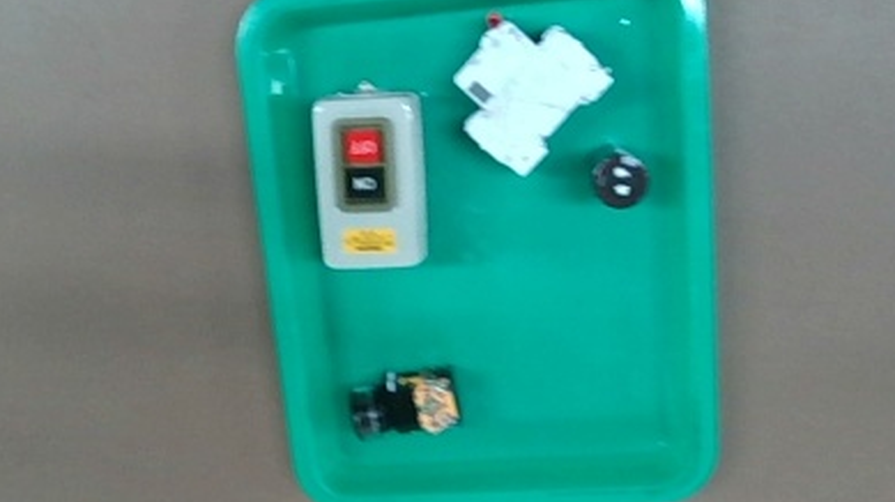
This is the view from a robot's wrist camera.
(1) Lit by the same flash from equal distance, which of the green tray near (567, 307) or the switch box near (366, 130) would block less of the light?
Solution: the switch box
(2) After setting the jaws for the green tray near (567, 307) and then reaching for the switch box near (366, 130), is the jaw gap too narrow or too wide?
Solution: too wide
